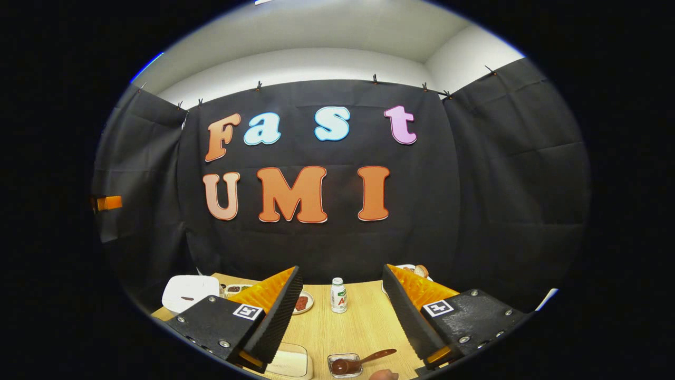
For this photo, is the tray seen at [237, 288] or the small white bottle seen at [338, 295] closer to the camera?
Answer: the small white bottle
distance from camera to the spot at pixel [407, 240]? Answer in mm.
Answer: roughly 810 mm
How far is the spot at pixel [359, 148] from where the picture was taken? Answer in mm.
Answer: roughly 823 mm
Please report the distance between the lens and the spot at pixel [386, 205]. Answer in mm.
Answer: roughly 814 mm
